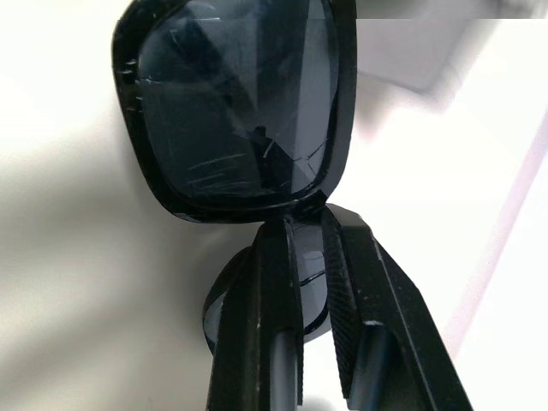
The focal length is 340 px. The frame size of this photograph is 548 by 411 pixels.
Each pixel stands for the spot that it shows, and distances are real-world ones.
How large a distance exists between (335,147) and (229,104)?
31 mm

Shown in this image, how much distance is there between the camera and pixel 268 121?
0.266ft

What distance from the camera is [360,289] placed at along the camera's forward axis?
2.48 inches

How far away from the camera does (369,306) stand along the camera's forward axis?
0.06 meters

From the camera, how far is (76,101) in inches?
3.17

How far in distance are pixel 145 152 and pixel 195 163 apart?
0.037 ft

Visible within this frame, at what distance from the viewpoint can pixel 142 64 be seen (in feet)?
0.22

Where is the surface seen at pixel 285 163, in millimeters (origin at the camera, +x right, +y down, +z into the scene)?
(4, -10, 87)

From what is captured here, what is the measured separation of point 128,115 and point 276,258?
0.04 m

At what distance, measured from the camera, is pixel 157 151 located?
76mm

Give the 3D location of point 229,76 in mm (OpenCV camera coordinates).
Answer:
(-9, -28, 74)

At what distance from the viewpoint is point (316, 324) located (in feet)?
0.34

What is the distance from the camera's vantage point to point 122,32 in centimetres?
6.5

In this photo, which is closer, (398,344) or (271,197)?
(398,344)

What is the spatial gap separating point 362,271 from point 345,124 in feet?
0.13

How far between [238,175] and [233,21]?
0.112 feet

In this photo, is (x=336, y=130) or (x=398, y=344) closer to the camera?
(x=398, y=344)

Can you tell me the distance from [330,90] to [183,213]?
47 mm

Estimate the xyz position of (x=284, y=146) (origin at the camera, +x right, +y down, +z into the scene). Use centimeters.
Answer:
(0.4, -1.4, 8.5)

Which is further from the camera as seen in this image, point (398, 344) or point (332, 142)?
point (332, 142)

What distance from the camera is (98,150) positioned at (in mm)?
86
